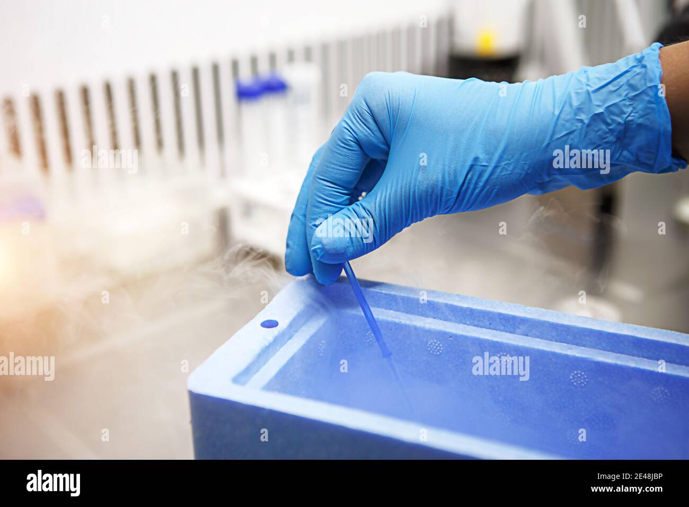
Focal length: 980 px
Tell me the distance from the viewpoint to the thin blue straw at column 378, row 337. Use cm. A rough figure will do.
Estimated at 46 cm.
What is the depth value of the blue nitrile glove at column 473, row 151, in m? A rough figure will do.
Close to 0.46 m.
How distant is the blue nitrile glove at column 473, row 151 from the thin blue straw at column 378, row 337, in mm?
97 mm or so.
